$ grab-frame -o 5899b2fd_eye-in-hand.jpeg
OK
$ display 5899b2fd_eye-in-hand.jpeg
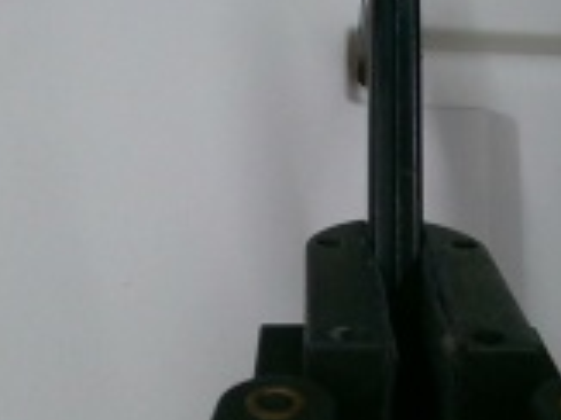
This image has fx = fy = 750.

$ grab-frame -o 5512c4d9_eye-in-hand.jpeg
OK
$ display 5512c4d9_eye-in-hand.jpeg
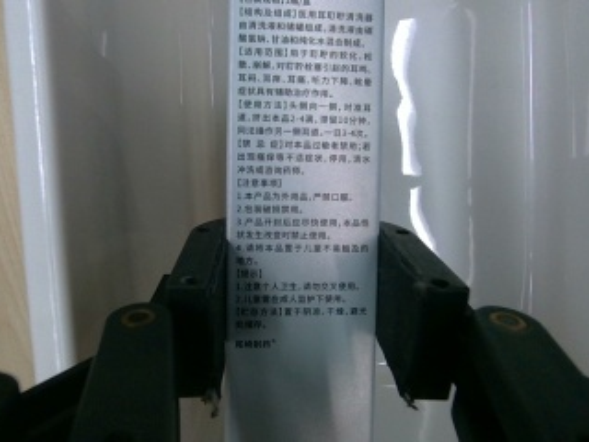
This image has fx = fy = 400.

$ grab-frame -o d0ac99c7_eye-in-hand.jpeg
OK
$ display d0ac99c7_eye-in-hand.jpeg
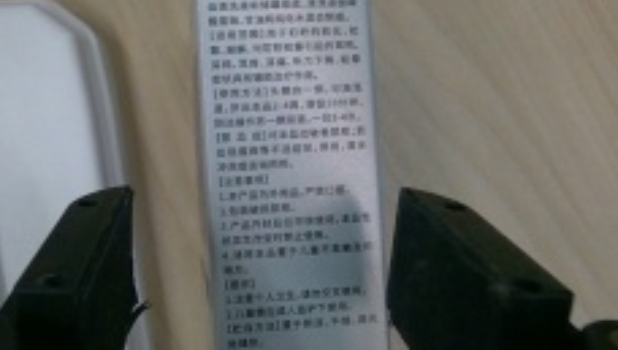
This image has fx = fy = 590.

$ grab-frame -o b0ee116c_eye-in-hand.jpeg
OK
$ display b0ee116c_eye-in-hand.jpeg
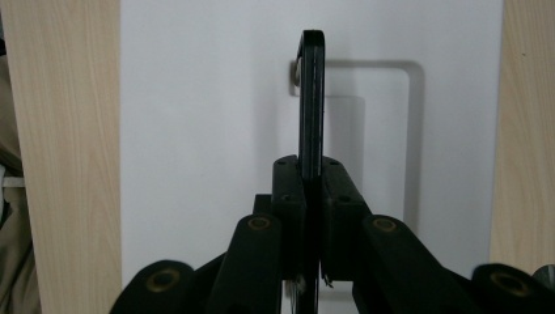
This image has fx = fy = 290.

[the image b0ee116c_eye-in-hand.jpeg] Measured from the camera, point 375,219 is 7.4cm away.
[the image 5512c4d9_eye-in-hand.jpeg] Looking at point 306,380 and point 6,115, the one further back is point 6,115.
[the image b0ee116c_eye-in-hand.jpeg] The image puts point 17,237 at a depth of 35.2cm.
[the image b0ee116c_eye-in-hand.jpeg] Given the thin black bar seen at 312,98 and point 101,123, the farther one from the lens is point 101,123.
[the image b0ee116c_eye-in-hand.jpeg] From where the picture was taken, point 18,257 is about 35.6cm away.
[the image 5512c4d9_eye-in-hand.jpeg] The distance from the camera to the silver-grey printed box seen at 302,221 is 9.0cm.
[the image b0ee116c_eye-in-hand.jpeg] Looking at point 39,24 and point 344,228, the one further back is point 39,24.
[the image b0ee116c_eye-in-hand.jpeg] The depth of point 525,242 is 28.9cm.
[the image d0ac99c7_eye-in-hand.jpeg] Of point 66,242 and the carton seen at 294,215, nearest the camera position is point 66,242.
